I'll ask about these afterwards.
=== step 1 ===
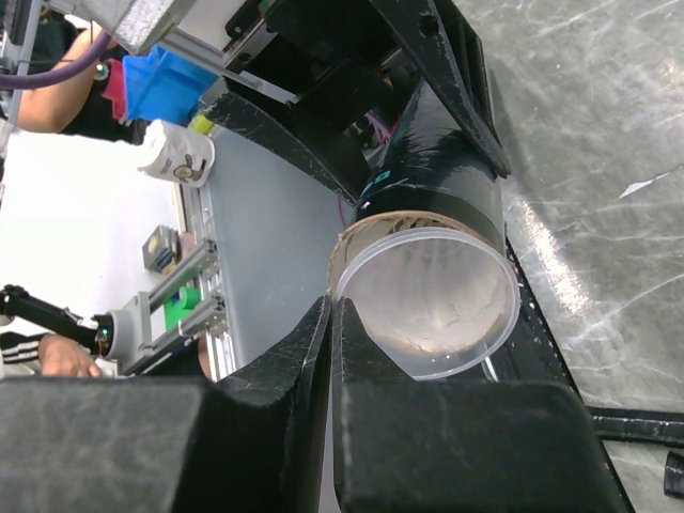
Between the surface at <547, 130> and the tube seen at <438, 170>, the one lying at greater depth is the surface at <547, 130>.
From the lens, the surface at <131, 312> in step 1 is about 929mm away.
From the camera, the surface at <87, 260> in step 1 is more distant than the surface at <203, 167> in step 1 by 1415mm.
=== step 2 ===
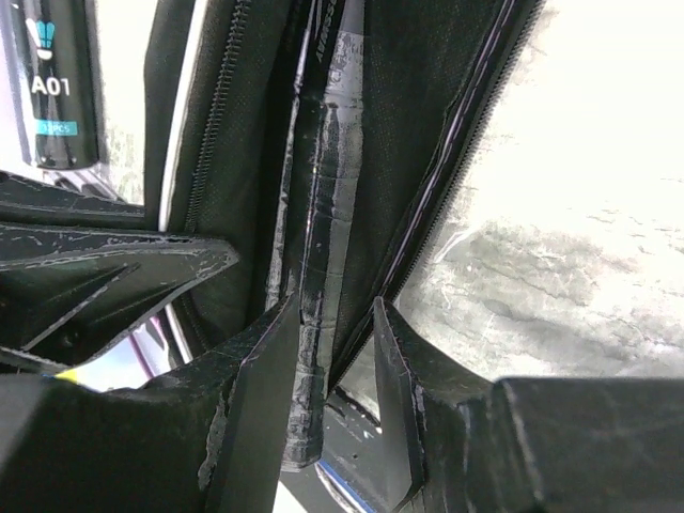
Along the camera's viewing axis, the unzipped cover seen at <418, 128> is 168mm out.
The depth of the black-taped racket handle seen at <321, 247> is 166mm.
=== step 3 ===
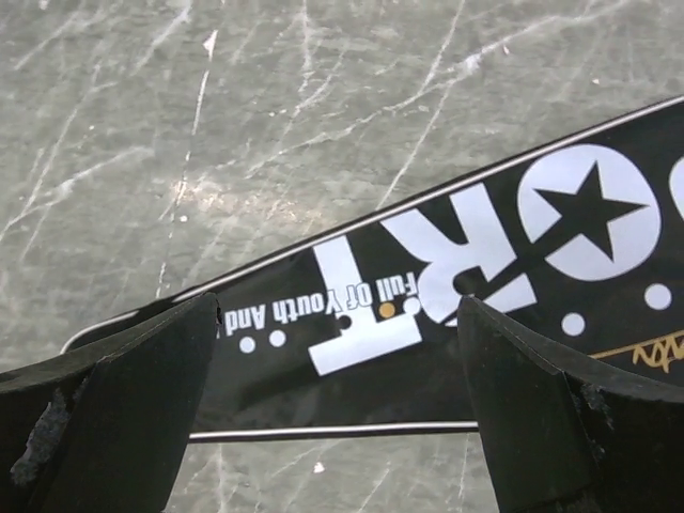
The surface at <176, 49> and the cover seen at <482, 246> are 325mm apart.
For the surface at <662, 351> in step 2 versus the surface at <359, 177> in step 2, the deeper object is the surface at <359, 177> in step 2.
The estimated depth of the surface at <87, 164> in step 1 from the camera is 2327mm.
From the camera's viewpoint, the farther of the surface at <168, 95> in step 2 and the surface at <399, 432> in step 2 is the surface at <168, 95> in step 2.
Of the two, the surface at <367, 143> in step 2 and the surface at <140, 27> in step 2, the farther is the surface at <140, 27> in step 2.
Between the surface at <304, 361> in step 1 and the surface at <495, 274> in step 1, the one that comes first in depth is the surface at <304, 361> in step 1.
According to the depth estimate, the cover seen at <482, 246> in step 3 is 320mm from the camera.
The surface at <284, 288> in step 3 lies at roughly 334mm from the camera.
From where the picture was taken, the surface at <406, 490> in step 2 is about 70mm away.
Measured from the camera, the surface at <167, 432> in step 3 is 113mm away.
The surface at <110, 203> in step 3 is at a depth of 383mm.
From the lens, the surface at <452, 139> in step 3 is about 352mm away.
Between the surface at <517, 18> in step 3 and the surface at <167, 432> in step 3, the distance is 394mm.
